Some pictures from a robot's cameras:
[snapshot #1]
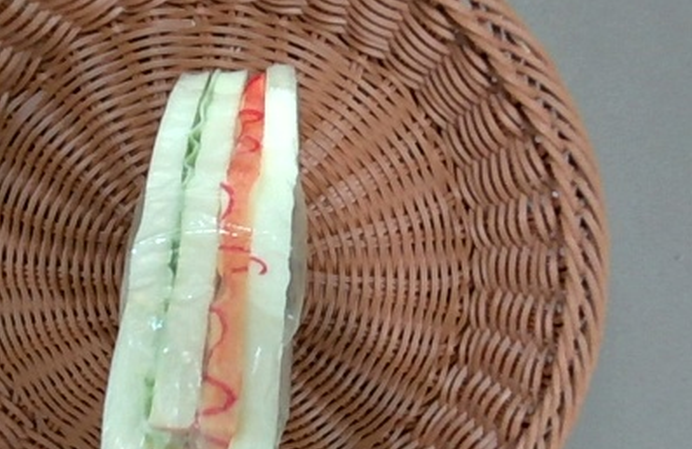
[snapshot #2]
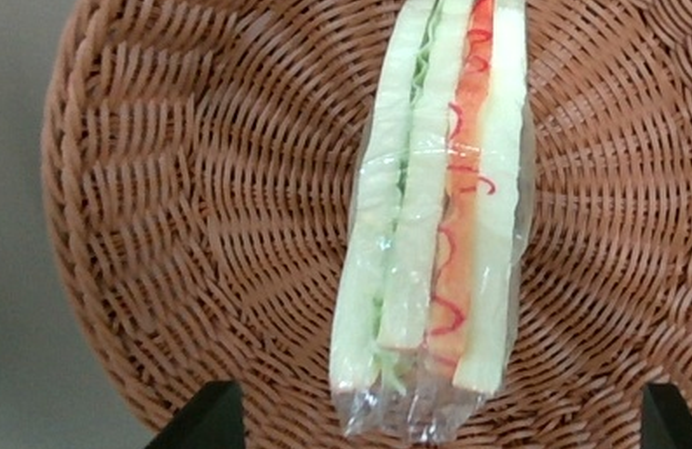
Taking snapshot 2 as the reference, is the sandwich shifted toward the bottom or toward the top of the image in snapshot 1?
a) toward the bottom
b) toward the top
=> a)
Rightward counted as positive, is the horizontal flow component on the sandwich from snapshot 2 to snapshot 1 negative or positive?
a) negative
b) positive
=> a)
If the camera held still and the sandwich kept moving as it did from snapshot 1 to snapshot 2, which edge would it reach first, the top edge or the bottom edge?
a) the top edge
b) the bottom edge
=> a)
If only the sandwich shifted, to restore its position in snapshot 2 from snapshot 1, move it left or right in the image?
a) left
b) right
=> b)
